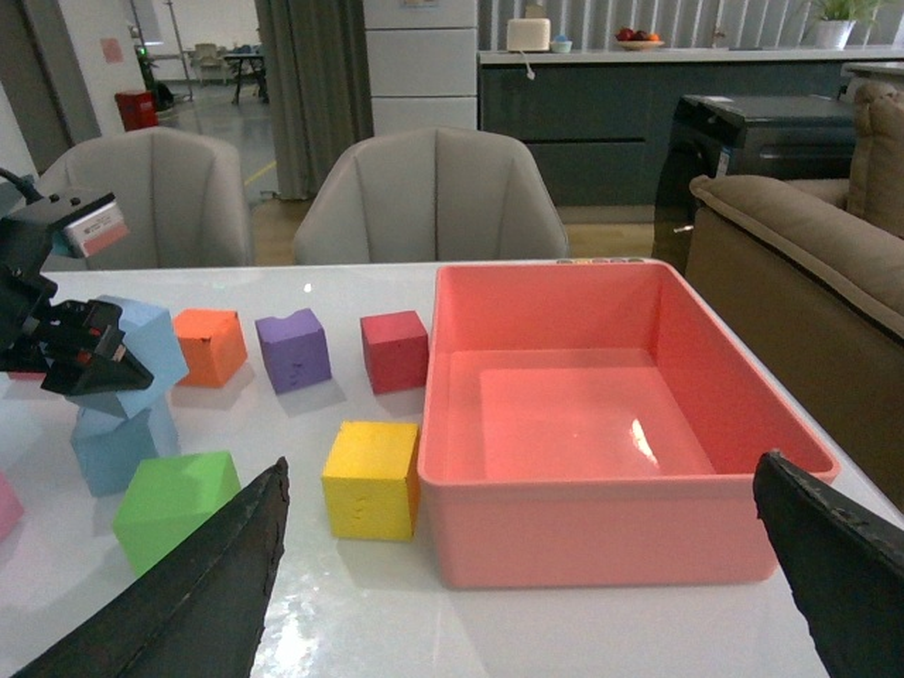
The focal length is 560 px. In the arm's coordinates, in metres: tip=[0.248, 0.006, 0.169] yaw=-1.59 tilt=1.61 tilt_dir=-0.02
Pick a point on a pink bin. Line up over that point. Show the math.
Pink bin: at (593, 528)
Going straight down, the gripper lands: below the image
Error right in the image: about 0.069 m
Error up in the image: about 0.168 m
Image right, in the arm's axes = (cos(yaw), sin(yaw)) = (cos(-1.59), sin(-1.59)) = (-0.019, -1.000)
Image up, in the arm's axes = (-sin(yaw), cos(yaw)) = (1.000, -0.019)
Move = error right * image right + error up * image up = 0.069 * (-0.019, -1.000) + 0.168 * (1.000, -0.019) = (0.167, -0.072) m
Target = tip + move = (0.248, 0.006) + (0.167, -0.072) = (0.415, -0.066) m
Distance to move = sqrt(0.167^2 + (-0.072)^2) = 0.182 m
Lined up before moving (within 0.02 m)? 0.182 >= 0.02, so no
